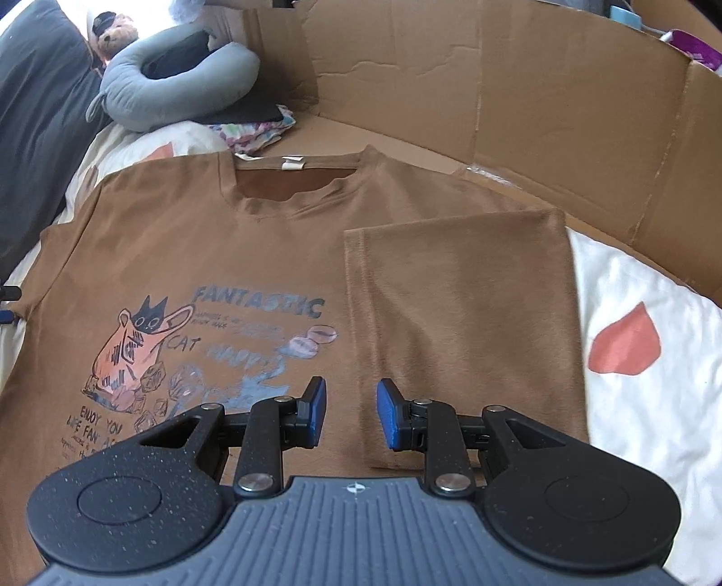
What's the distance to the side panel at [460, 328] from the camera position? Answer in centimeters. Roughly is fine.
approx. 21 centimeters
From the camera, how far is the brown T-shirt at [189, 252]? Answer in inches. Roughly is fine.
approx. 12 inches
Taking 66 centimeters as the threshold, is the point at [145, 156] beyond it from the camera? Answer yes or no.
no
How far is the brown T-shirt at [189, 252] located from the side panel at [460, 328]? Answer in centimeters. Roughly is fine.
approx. 25 centimeters
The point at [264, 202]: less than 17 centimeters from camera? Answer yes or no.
no
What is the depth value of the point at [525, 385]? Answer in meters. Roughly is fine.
approx. 0.18 meters
